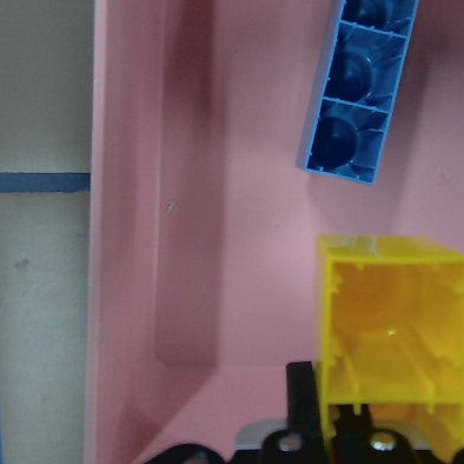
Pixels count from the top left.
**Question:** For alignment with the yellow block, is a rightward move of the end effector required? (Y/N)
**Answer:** Y

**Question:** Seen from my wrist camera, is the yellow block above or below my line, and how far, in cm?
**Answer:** Looks like 3.0cm up.

